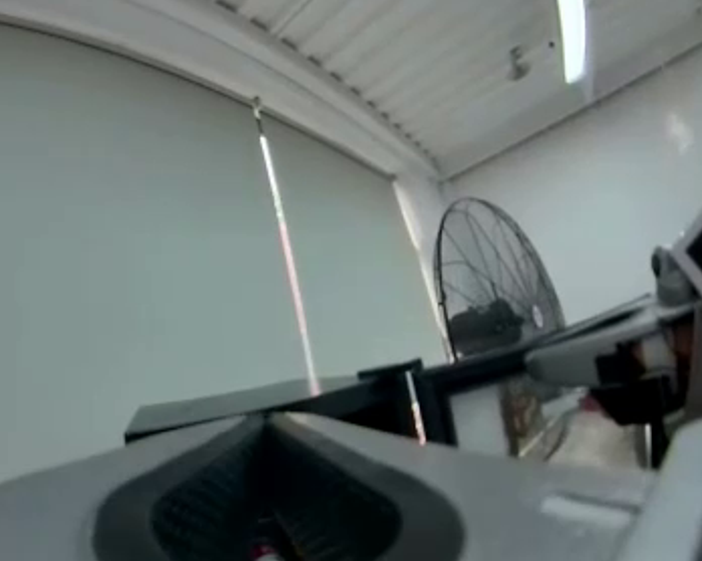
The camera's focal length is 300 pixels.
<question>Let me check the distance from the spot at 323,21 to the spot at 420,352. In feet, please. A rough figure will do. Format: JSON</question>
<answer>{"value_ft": 8}</answer>
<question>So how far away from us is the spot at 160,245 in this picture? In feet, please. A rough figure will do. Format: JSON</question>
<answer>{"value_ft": 3}</answer>
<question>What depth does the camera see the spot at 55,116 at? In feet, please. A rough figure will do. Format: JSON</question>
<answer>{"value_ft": 2}</answer>
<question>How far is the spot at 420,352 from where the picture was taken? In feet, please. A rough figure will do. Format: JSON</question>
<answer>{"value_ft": 8}</answer>
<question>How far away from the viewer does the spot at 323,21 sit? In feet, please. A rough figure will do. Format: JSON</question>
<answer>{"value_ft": 5}</answer>
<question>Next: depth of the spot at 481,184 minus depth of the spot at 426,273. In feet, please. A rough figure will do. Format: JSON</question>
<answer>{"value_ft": 2}</answer>
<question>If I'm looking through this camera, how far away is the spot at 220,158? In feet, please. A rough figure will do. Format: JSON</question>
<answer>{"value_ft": 4}</answer>
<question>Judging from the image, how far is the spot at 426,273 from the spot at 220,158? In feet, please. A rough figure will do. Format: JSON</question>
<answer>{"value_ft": 7}</answer>
